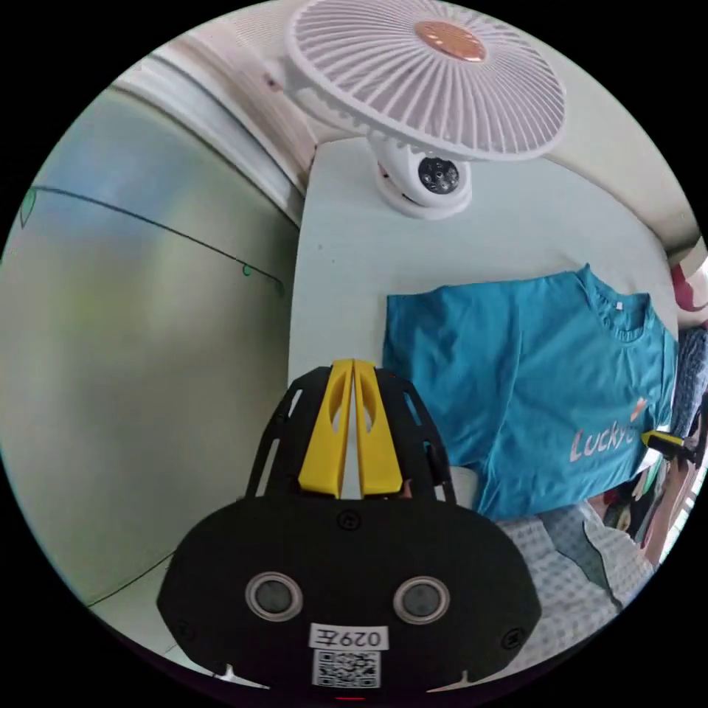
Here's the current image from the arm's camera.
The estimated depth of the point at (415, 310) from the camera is 0.212 metres.
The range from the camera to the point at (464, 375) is 0.208 metres.
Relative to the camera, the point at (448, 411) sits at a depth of 0.217 metres.
